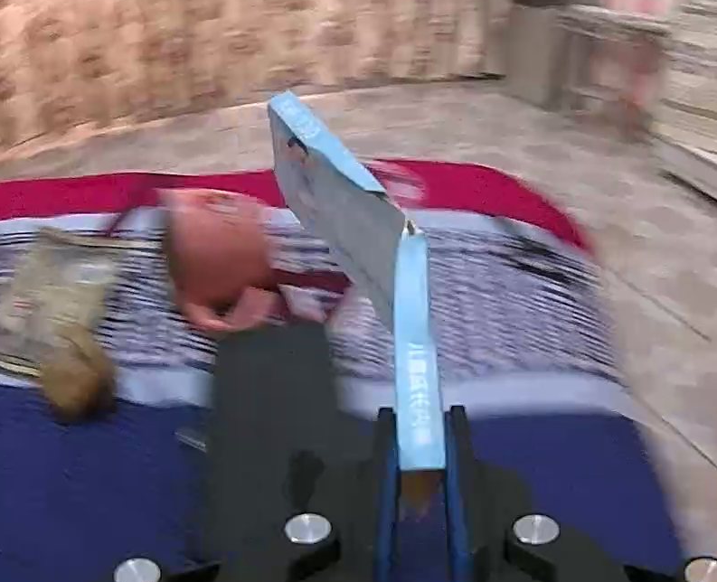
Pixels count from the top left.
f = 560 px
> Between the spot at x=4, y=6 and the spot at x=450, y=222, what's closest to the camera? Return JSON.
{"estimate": "spot at x=450, y=222"}
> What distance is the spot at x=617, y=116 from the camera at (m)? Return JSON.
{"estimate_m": 2.30}
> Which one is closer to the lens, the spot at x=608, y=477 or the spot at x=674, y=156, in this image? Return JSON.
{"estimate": "spot at x=608, y=477"}
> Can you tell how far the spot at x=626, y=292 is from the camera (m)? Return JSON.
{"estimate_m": 1.26}
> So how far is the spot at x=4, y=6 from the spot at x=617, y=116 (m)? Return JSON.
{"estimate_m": 2.74}
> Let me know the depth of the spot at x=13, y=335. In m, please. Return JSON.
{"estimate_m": 0.34}
